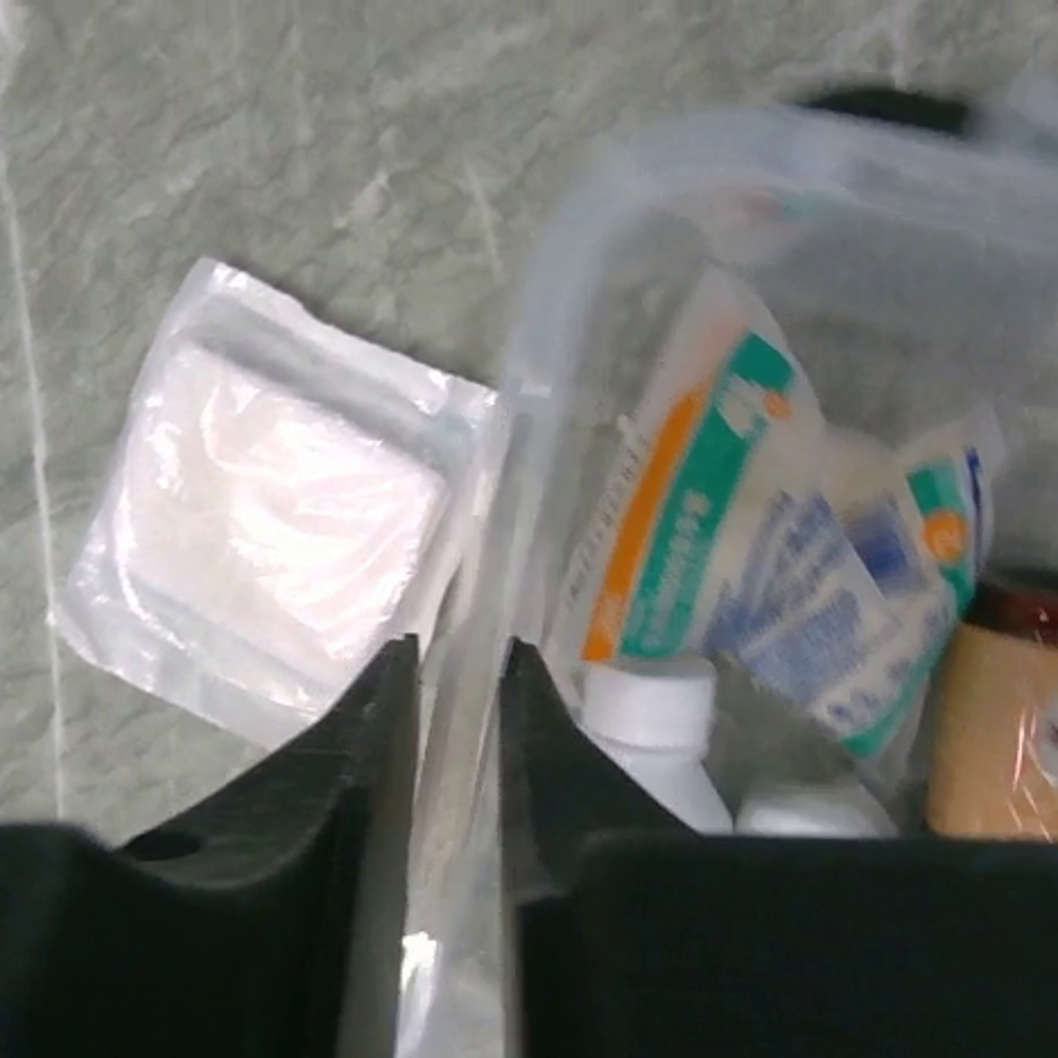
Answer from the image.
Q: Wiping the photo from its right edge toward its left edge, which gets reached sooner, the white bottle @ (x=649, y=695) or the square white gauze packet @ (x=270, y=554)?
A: The white bottle
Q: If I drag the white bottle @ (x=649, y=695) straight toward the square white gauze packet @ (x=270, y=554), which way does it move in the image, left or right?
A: Left
